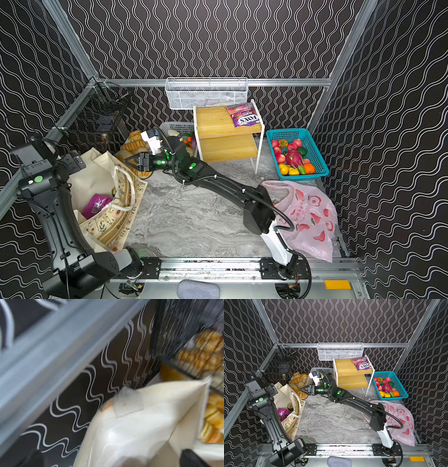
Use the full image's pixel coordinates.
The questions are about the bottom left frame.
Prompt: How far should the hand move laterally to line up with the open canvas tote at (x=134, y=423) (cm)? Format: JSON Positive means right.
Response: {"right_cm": 3}

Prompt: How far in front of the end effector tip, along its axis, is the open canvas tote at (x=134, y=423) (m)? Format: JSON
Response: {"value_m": 0.09}

